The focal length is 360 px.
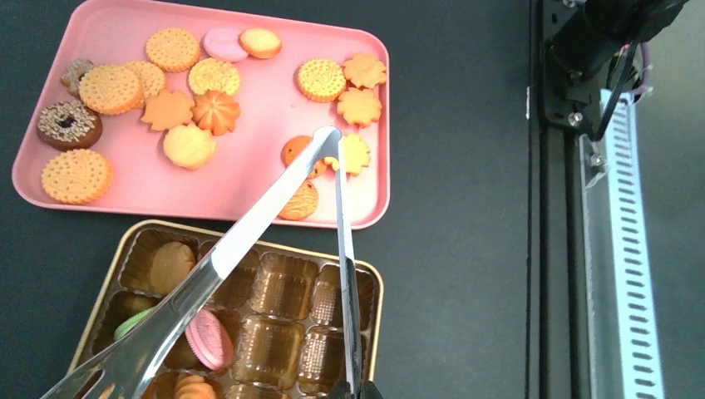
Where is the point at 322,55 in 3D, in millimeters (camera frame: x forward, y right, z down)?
(377, -34, -153)

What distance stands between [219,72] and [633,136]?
45.4cm

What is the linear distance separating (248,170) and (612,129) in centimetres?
39.9

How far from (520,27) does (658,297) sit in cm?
33.5

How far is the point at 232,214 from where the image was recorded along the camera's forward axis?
12.09 inches

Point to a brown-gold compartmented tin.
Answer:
[377, 287]

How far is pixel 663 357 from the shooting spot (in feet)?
1.070

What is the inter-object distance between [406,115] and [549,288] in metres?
0.216

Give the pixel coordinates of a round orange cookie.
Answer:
(295, 152)

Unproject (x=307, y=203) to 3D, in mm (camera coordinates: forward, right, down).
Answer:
(315, -42, 1)

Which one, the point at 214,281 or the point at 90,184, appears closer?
the point at 214,281

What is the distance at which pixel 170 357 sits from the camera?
0.764 feet

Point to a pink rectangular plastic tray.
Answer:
(249, 186)

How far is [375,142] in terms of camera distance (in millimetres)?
349

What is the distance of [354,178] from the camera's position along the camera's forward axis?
1.095 ft

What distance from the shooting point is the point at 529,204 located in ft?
1.190

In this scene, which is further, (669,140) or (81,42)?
(669,140)

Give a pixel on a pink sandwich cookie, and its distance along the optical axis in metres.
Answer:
(207,340), 0.239 metres

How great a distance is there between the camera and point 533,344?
31.4 cm

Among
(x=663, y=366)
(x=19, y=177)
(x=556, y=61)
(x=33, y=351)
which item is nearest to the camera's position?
(x=33, y=351)

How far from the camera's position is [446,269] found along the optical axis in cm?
32.5
